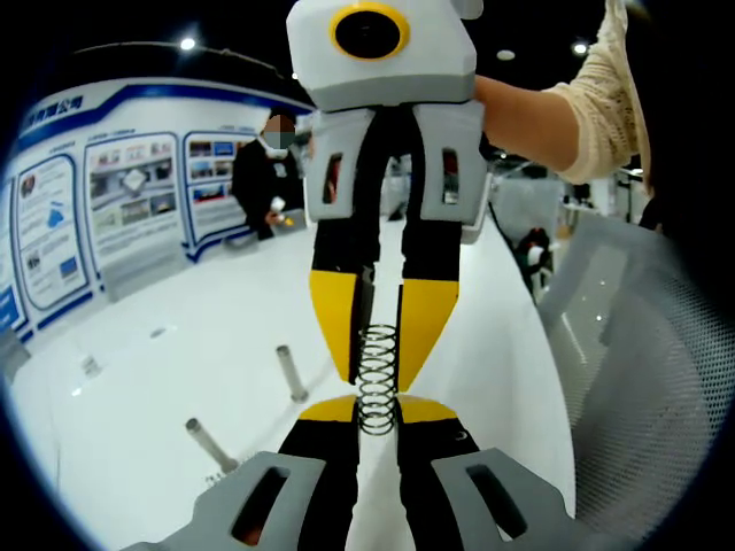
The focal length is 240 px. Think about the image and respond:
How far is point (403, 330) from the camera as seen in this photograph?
0.284 ft

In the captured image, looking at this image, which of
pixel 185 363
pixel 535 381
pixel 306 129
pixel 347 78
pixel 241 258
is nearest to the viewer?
pixel 347 78

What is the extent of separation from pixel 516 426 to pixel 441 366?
100 mm

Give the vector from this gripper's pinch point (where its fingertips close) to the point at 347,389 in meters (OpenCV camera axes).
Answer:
(-0.026, 0.041, 0.094)

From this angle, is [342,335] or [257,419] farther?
[257,419]

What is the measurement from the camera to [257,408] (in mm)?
186

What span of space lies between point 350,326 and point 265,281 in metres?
0.51

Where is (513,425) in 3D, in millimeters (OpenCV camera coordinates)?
(112, 113, 143)

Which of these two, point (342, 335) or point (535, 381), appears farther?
point (535, 381)

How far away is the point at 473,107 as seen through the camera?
8.1 centimetres

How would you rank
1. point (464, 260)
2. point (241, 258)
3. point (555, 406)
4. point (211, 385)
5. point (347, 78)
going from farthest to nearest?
point (241, 258) > point (464, 260) > point (211, 385) > point (555, 406) > point (347, 78)

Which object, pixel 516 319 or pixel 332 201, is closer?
pixel 332 201

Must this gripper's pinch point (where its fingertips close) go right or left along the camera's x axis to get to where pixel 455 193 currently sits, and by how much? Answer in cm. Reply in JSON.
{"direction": "right", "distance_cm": 2.9}

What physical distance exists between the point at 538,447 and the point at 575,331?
17.9 cm

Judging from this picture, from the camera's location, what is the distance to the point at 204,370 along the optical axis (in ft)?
0.77

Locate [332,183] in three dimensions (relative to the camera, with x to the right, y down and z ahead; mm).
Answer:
(-18, -45, 104)

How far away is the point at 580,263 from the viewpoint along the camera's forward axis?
0.796 feet

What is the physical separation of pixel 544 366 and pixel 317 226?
248 mm

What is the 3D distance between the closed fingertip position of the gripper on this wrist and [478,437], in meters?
0.10

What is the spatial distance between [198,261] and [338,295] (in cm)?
225.6

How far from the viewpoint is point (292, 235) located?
3.937 ft

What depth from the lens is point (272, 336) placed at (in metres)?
0.30

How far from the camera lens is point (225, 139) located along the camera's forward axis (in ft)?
5.81

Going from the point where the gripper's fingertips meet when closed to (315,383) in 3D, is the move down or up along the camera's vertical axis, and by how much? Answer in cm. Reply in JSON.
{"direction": "down", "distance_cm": 4.1}

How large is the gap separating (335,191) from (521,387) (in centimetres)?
22.0

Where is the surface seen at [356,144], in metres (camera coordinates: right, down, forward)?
(-0.007, -0.062, 0.096)

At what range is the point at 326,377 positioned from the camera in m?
0.23
